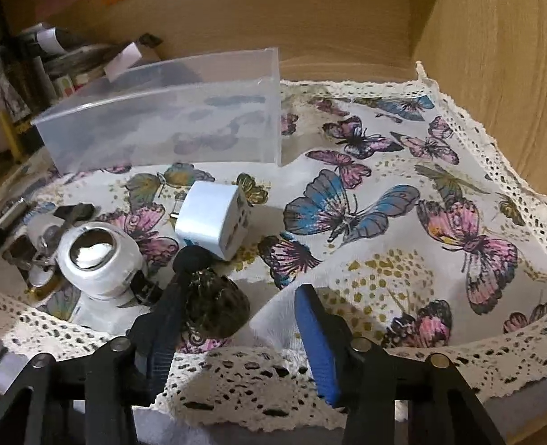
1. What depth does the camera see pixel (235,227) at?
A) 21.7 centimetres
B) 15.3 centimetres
B) 15.3 centimetres
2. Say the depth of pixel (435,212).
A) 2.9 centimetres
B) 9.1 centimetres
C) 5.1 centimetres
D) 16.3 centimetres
D) 16.3 centimetres
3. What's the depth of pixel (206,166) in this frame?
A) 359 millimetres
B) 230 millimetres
B) 230 millimetres
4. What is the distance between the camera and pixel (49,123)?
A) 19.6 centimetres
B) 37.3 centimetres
A) 19.6 centimetres
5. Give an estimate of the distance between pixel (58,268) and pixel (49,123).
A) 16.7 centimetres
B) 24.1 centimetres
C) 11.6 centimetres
A) 16.7 centimetres
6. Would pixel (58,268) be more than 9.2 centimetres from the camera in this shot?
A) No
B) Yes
B) Yes
